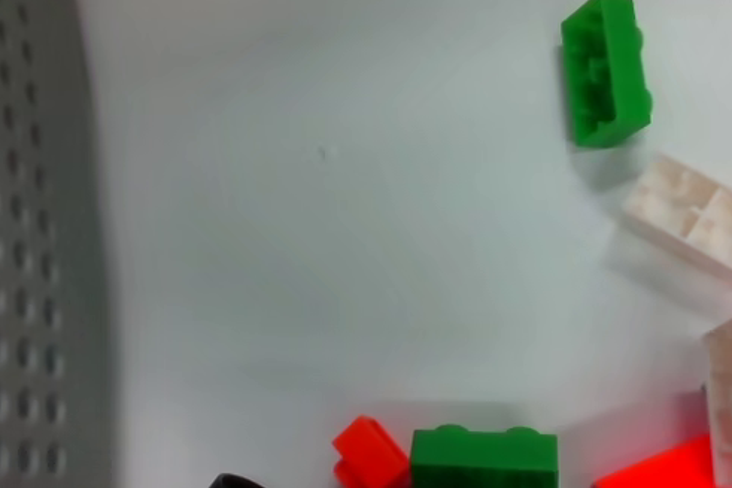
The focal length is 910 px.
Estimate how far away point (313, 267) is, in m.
0.223
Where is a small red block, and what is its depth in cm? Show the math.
Pixel: (368, 455)
Endpoints: (346, 486), (395, 442)
Apparent size = sqrt((395 - 346)**2 + (486 - 442)**2) = 66 px
True size ~ 1.5 cm
Distance from the camera = focal length * true size / apparent size = 910 * 1.5 / 66 = 20.7 cm
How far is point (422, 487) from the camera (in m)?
0.200
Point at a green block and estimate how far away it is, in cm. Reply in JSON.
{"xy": [485, 464], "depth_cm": 19.1}
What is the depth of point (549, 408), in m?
0.206
